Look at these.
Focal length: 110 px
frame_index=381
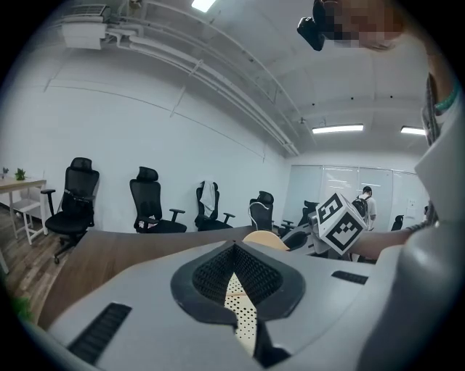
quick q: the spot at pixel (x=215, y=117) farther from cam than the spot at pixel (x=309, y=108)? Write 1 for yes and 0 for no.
0
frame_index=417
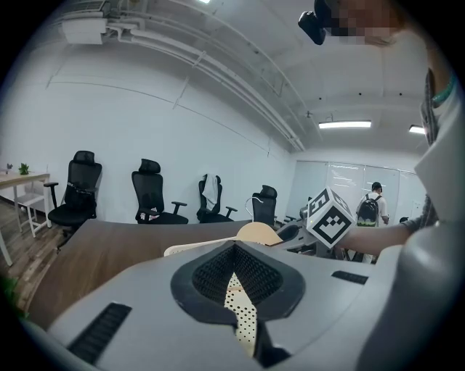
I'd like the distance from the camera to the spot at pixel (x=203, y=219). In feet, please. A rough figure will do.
That's 5 ft.
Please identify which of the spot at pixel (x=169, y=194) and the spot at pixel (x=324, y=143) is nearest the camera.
The spot at pixel (x=169, y=194) is closest.
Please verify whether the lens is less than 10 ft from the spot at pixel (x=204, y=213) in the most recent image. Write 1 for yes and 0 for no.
1
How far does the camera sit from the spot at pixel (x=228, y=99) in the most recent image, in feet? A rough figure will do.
About 6 ft.
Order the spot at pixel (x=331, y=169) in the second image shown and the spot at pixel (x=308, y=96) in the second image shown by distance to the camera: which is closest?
The spot at pixel (x=308, y=96) in the second image shown is closest.
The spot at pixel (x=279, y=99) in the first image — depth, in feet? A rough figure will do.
Looks like 8 ft.
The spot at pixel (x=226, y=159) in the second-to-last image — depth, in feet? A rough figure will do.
It's roughly 7 ft from the lens.
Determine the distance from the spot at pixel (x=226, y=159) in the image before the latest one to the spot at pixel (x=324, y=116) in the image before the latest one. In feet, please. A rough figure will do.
About 10 ft, straight-line.
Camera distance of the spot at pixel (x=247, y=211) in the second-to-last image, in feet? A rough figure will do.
About 9 ft.
